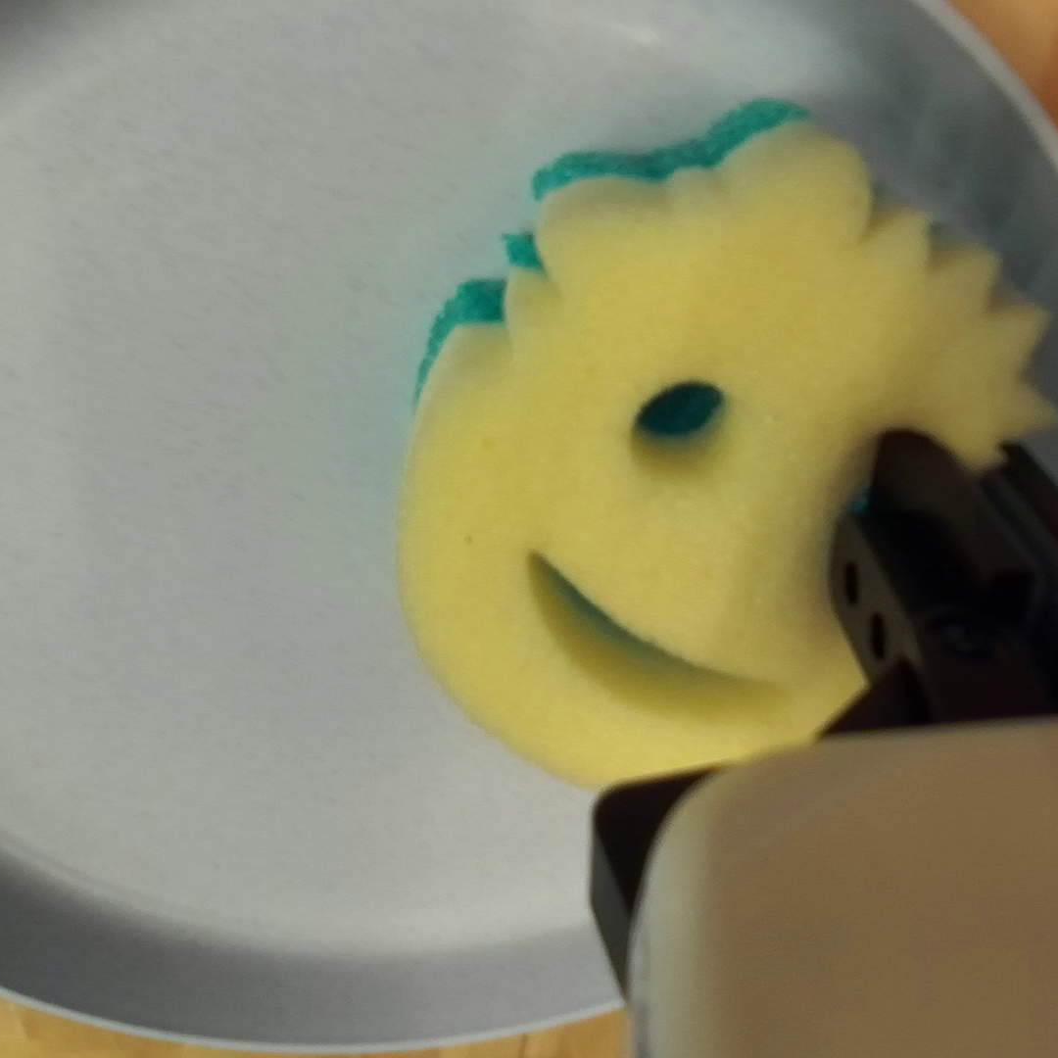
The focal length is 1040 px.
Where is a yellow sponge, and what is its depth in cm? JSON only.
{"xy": [689, 551], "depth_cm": 15.2}
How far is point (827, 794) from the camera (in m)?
0.074
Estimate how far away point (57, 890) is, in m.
0.230
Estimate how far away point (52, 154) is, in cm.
14.8
